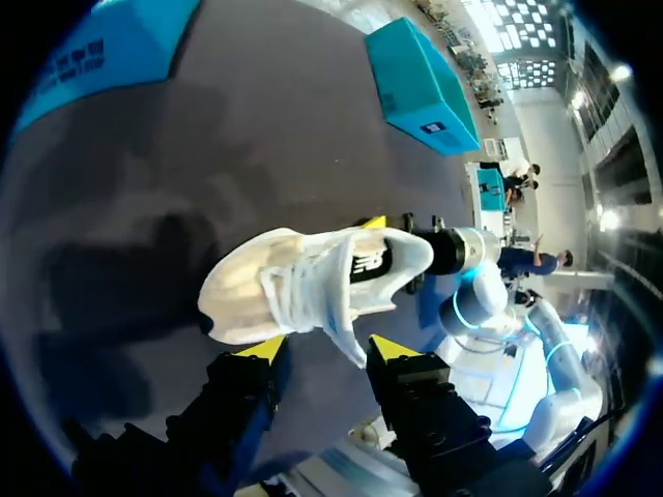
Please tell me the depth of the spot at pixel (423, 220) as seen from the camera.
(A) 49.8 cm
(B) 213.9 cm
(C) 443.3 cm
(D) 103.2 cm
(A)
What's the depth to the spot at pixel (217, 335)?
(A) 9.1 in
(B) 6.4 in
(B)
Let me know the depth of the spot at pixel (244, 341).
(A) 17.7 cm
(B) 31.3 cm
(A)
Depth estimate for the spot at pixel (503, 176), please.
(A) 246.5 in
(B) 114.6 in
(B)
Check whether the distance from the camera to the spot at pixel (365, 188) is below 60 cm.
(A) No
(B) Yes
(B)
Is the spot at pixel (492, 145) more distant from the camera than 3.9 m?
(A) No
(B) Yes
(B)
